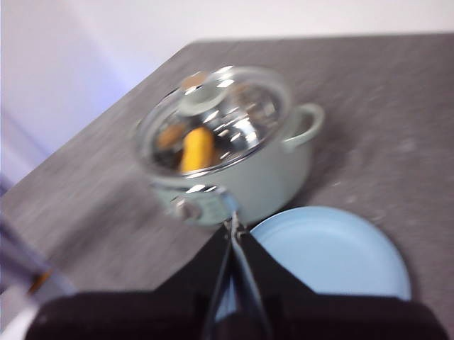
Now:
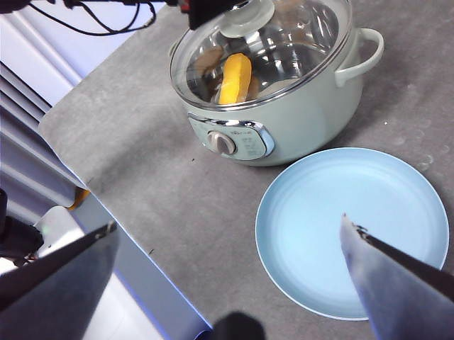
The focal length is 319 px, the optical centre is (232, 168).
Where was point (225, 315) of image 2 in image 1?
out of view
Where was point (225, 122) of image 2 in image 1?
[189, 188]
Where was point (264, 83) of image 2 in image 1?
[223, 153]
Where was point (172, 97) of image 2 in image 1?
[135, 171]
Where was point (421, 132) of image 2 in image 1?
[367, 190]
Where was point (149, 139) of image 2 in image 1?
[113, 212]
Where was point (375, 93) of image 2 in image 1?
[324, 158]
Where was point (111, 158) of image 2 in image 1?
[72, 234]
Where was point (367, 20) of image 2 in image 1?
[310, 98]
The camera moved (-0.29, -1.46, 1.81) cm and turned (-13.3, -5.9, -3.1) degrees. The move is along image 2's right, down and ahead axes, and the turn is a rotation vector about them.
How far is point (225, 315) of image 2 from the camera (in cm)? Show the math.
Same point in image 1: out of view, so can't triangulate
Depth by eye ≈ 36.8 cm
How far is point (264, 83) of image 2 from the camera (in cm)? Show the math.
Same point in image 1: (223, 153)
Lens distortion: small
Without the rotation = (223, 153) rotated by (13.3, 5.9, 3.1) degrees = (259, 77)
Disparity in y = 77 - 83 = -6 px, too small to triangulate
Depth by eye ≈ 52.3 cm
